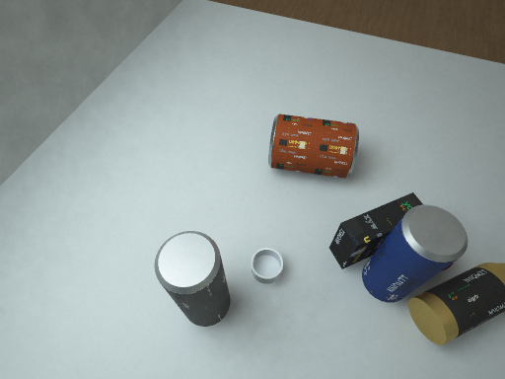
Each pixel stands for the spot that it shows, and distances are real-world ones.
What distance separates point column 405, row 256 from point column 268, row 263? 16cm
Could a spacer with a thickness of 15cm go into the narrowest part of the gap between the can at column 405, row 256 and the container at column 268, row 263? no
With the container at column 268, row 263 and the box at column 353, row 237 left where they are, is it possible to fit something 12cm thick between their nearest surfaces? no
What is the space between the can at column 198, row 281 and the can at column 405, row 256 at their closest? 15cm
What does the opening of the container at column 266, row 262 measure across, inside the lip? 3cm
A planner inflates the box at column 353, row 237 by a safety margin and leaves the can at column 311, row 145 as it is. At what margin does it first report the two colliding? 7cm
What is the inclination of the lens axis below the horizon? 57°
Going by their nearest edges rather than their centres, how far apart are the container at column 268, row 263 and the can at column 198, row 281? 3cm
